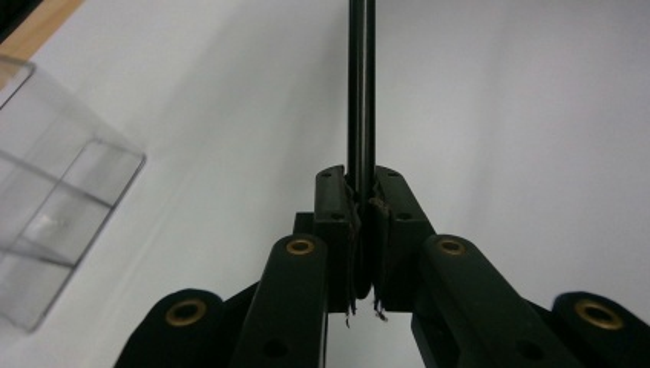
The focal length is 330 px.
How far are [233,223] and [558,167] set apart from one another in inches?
7.65

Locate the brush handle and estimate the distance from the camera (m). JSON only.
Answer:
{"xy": [362, 92], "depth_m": 0.094}

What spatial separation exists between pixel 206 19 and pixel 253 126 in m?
0.132

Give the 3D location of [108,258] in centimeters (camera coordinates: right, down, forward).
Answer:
(-13.7, 4.7, 20.8)

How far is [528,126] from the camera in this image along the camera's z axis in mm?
203

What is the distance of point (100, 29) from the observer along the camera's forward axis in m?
0.310

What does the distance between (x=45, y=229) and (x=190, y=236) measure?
76 millimetres

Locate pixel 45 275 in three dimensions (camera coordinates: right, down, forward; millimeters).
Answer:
(-162, 53, 191)

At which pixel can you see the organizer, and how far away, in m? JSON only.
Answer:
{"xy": [52, 223], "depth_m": 0.186}

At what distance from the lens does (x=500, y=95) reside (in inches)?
8.49

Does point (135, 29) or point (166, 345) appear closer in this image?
point (166, 345)

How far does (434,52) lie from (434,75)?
0.021 m

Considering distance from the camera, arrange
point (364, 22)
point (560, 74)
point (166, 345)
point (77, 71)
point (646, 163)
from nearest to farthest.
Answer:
point (166, 345)
point (364, 22)
point (646, 163)
point (560, 74)
point (77, 71)

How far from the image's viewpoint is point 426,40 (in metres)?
0.244

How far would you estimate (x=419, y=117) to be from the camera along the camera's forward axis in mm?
218

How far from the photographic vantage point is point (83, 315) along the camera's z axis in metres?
0.195

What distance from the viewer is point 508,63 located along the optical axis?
0.225m

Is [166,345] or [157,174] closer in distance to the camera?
[166,345]

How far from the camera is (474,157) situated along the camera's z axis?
20.0cm
